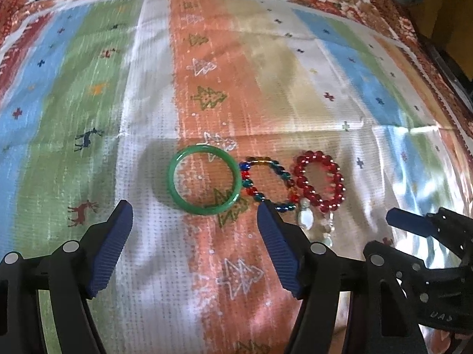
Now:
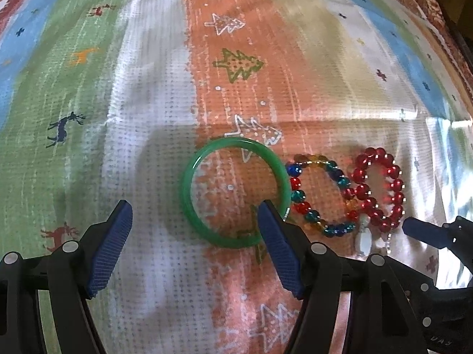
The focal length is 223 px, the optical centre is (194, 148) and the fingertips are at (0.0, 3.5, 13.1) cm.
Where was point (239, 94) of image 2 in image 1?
[208, 118]
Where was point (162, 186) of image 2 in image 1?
[155, 175]
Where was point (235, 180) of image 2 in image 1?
[203, 173]
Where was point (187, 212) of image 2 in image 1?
[172, 192]
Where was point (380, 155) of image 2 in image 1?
[318, 156]
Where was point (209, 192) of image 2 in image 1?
[186, 180]
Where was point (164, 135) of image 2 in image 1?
[157, 144]
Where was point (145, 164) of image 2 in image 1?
[144, 162]
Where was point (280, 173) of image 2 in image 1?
[235, 169]
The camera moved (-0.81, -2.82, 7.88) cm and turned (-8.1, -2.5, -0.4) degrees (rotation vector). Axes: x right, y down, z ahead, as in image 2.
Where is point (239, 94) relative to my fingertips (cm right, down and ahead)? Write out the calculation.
In image 1: (208, 118)
Lens distortion: too large to triangulate
Depth by eye ≈ 16.9 cm
Right of the camera ≈ 3.6 cm
Down from the camera ≈ -4.3 cm
From the fingertips = (right, down, depth) - fingertips = (3.6, -4.3, 16.9) - (0.0, 3.5, 13.1) = (3.6, -7.8, 3.8) cm
Between the fingers? no
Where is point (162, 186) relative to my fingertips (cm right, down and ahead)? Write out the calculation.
In image 1: (155, 175)
Lens distortion: small
With the camera's turn undone = (155, 175) rotated by (8.1, 2.5, 0.4) degrees = (165, 143)
Disparity in y = 143 - 186 = -43 px
Pixels from centre = 143 - 148 = -5 px
Depth = (focal length * move down - pixels from centre * move ahead) / disparity = (223 * (-2.82) - (-5) * 7.88) / (-43) = (-628.86 - (-39.4)) / (-43) = -589.46 / (-43) = 13.7 cm
Right of the camera = (x - centre x) * depth / focal length = (162 - 194) * 13.7 / 223 = -2.0 cm
Down from the camera = (y - centre y) * depth / focal length = (186 - 148) * 13.7 / 223 = 2.3 cm
From the fingertips = (right, down, depth) - fingertips = (-2.0, 2.3, 13.7) - (0.0, 3.5, 13.1) = (-2.0, -1.2, 0.6) cm
Between the fingers? maybe
